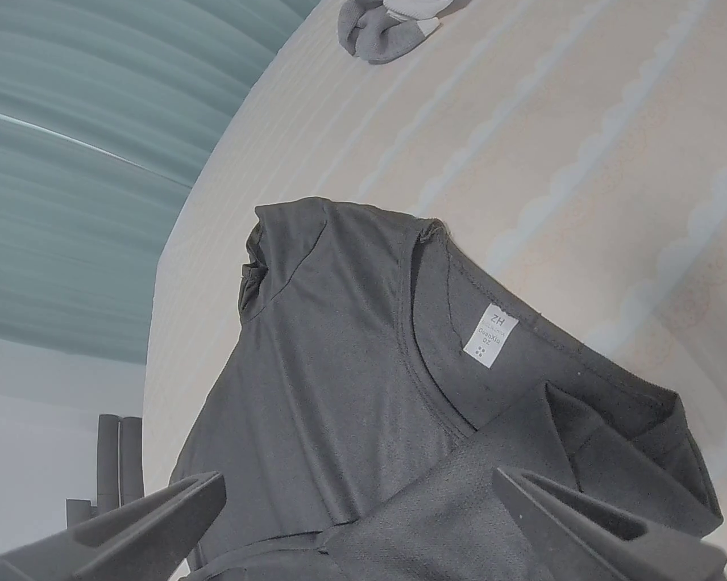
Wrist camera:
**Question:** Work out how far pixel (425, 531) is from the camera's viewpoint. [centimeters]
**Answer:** Its depth is about 13.2 cm.

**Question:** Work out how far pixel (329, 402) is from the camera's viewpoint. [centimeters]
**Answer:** Its depth is about 21.8 cm.

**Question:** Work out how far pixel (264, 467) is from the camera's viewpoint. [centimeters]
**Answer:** Its depth is about 24.5 cm.

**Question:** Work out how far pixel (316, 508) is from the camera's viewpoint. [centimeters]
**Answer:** Its depth is about 18.9 cm.

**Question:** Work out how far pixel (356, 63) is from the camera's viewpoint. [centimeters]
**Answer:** Its depth is about 39.9 cm.

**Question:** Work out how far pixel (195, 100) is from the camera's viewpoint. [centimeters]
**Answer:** Its depth is about 115.3 cm.

